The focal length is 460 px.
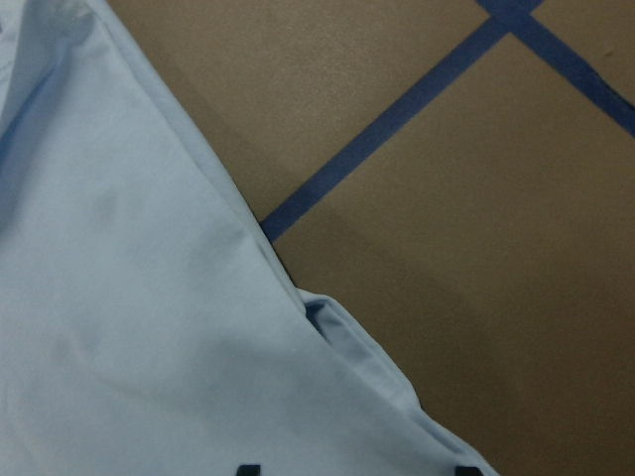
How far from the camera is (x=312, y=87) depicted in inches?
7.74

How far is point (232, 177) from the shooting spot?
0.650 ft

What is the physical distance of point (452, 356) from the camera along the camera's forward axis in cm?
16.6

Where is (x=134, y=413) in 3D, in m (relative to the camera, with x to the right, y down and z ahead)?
(-0.076, 0.073, 0.188)

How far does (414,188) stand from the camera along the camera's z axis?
0.589ft

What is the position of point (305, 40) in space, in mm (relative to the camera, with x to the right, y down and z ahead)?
(-6, -86, 201)

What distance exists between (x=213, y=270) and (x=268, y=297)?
26mm

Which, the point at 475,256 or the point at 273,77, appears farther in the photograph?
the point at 273,77

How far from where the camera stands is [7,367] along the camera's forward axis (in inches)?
8.16

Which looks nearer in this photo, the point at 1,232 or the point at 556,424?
the point at 556,424

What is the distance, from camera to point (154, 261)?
0.191m

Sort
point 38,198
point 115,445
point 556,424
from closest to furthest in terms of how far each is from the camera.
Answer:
point 556,424, point 115,445, point 38,198

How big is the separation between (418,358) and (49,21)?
23.6cm

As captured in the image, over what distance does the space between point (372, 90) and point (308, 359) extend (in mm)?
111

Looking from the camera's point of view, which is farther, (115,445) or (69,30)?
(69,30)

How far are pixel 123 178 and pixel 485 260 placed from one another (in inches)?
6.08

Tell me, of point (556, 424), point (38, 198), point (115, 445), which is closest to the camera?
point (556, 424)

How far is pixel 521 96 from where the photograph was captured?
0.176m

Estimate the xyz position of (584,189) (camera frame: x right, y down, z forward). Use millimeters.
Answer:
(96, -17, 166)

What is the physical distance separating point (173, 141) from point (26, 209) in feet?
0.268

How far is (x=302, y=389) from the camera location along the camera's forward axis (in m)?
0.174

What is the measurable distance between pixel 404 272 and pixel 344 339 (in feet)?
0.112

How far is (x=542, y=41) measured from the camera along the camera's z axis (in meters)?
0.178
